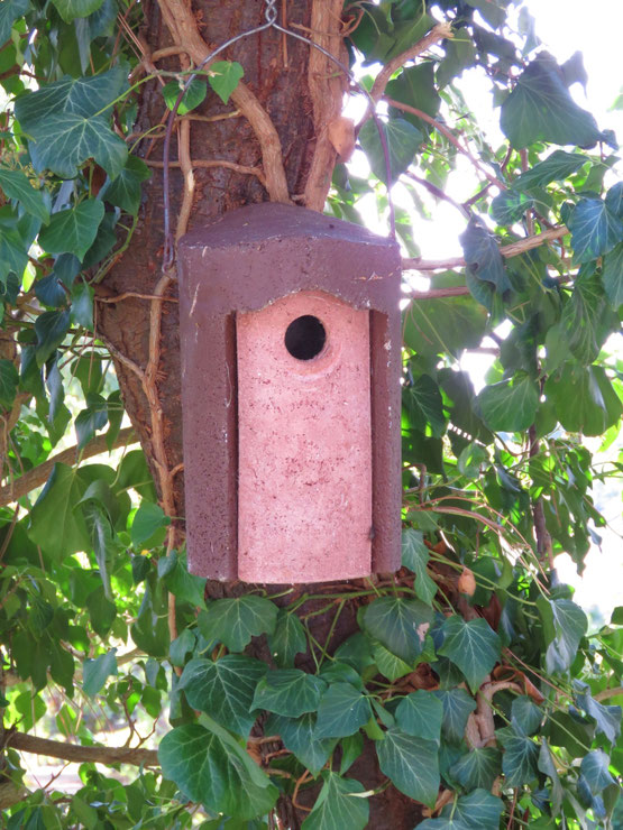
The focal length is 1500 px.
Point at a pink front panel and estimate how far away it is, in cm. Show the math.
Position in the image: (303, 444)
Edges: (303, 581), (305, 292)
Size in the image = √((305 − 303)² + (581 − 292)²) = 289 px
Real size ≈ 20.8 cm
Distance = focal length × real size / size in the image = 1500 × 20.8 / 289 = 108.0 cm
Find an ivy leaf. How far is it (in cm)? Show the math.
Position in the image: (216, 771)
Edges: (164, 736), (271, 809)
Size in the image = √((271 − 164)² + (809 − 736)²) = 130 px
Real size ≈ 10.0 cm
Distance = focal length × real size / size in the image = 1500 × 10.0 / 130 = 115.4 cm
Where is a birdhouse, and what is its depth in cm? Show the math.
Position in the image: (290, 398)
Edges: (283, 206), (296, 580)
Size in the image = √((296 − 283)² + (580 − 206)²) = 374 px
Real size ≈ 26.9 cm
Distance = focal length × real size / size in the image = 1500 × 26.9 / 374 = 107.9 cm
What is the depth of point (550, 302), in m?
1.301
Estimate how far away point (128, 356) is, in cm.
123.5
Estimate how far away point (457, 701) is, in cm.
122.4
